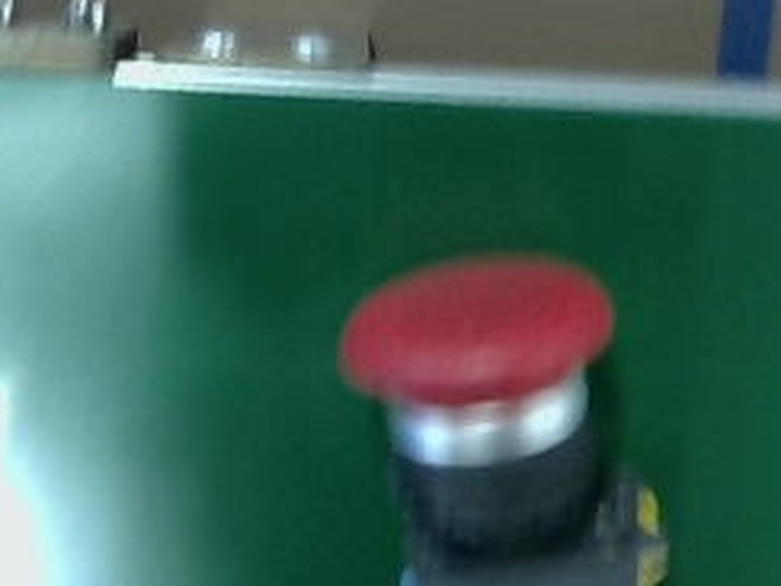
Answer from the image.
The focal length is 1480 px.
the red-capped button at (x=472, y=331) grasp width = 0.9 inches
depth reading for the red-capped button at (x=472, y=331) = 9.1 inches
